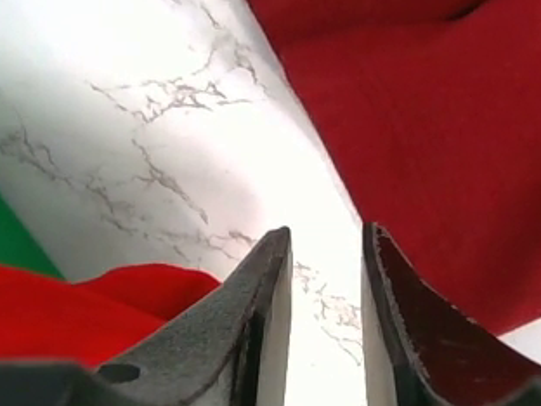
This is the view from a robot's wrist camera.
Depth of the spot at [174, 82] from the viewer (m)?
0.22

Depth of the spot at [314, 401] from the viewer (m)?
0.27

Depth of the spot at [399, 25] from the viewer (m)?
0.20

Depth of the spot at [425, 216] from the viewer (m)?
0.23

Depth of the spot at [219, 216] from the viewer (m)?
0.24

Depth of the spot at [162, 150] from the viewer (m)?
0.23

